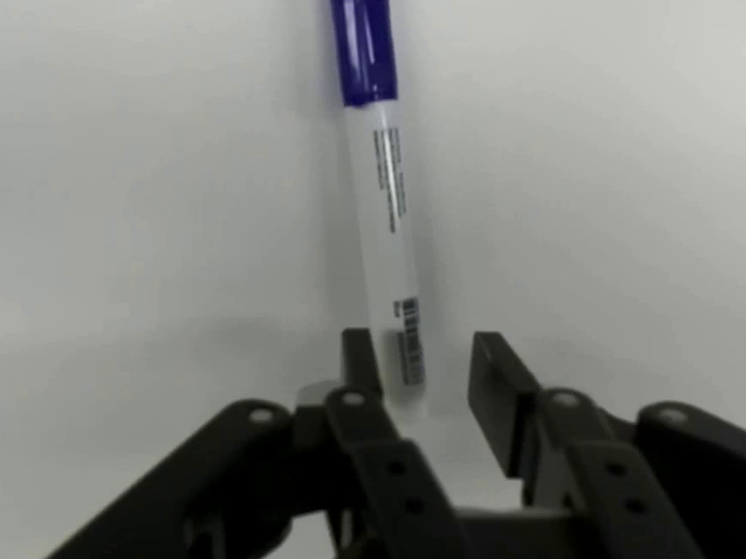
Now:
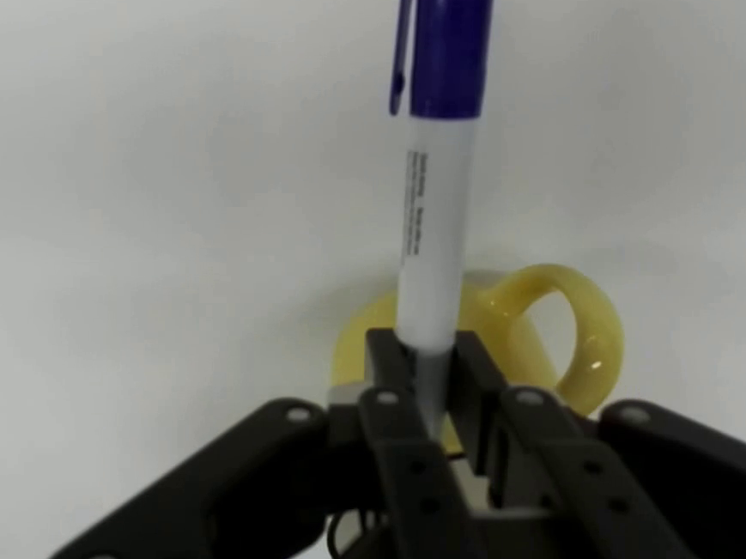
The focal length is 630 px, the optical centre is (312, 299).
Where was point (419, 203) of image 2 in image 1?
moved
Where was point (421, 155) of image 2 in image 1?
moved
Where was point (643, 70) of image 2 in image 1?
hidden
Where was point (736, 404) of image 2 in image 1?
out of view
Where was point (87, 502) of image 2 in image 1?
out of view
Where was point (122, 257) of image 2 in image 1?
out of view
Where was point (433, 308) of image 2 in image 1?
moved
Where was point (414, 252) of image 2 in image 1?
moved
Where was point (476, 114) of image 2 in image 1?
moved
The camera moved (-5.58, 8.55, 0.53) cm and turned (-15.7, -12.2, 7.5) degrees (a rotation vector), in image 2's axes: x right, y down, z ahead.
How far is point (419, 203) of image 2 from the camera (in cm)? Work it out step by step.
Match in image 1: it moved, so can't triangulate
Depth by eye ≈ 14.3 cm
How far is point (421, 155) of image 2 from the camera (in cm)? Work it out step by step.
Match in image 1: it moved, so can't triangulate
Depth by eye ≈ 13.9 cm
